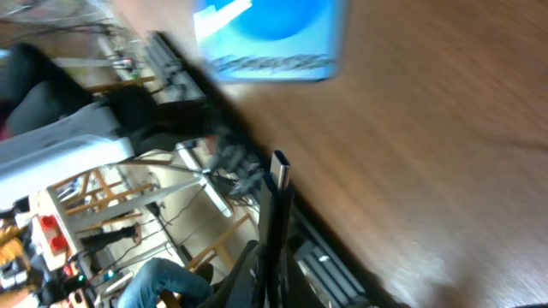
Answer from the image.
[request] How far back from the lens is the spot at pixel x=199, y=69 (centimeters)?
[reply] 48.6
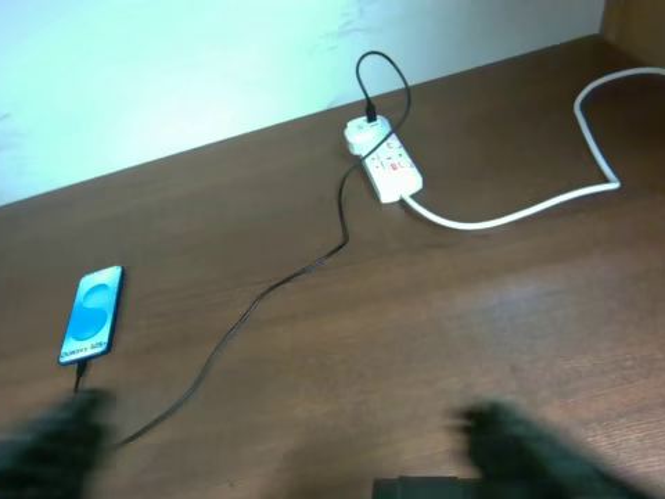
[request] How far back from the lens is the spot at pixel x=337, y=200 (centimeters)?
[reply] 70.1
